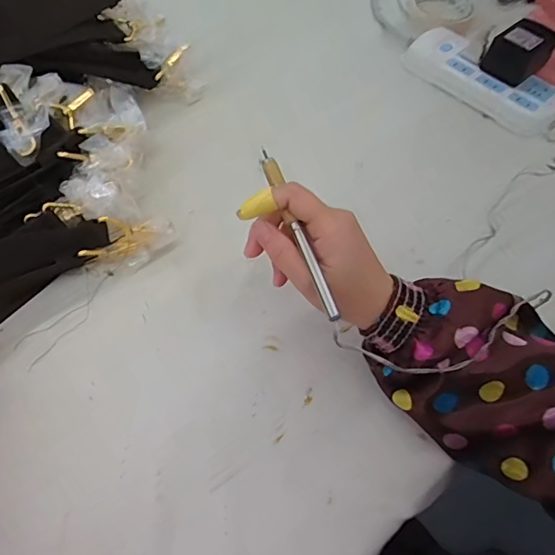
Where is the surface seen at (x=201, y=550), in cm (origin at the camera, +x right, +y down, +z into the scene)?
(-5.1, 18.0, 33.0)

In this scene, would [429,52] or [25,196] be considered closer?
[25,196]

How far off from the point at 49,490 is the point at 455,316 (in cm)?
30.8

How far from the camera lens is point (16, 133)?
40.4 cm

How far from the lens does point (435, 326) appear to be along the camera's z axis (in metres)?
0.339

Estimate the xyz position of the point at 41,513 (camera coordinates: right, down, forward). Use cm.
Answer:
(-16.3, 16.2, 33.9)

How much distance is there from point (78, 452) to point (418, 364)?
0.252m

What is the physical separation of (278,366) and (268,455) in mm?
70

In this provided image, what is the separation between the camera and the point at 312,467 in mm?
364

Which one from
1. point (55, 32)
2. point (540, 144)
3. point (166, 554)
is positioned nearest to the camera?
point (166, 554)

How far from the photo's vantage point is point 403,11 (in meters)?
0.665

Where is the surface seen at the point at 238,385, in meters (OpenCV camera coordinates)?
(-0.031, 0.085, 0.391)

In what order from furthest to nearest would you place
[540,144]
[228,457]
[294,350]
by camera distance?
[540,144] → [294,350] → [228,457]

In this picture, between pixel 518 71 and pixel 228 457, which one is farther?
pixel 518 71

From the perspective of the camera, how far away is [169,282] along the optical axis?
17.18 inches

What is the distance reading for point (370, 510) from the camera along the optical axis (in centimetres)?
35.0

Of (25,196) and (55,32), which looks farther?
(55,32)

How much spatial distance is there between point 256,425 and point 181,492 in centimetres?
7.0

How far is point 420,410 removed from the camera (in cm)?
35.9

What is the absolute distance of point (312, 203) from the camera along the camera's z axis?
32.7 centimetres

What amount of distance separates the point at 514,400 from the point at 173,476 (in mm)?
242

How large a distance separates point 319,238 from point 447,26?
450 millimetres

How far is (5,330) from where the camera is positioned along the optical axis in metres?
0.401
